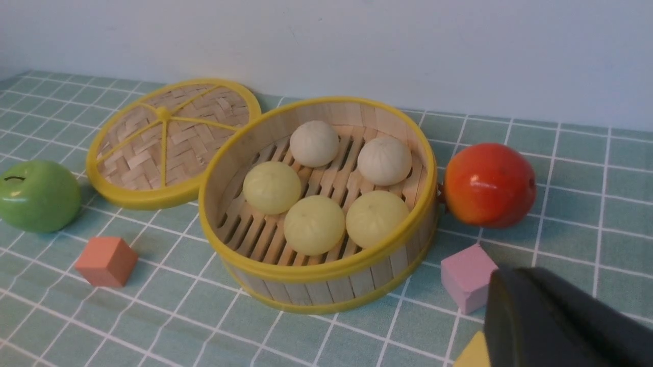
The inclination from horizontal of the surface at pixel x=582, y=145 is 0 degrees.
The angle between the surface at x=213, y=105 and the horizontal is 4 degrees.
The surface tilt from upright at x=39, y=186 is 54 degrees.
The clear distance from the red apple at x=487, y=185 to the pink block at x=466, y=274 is 1.0 inches.
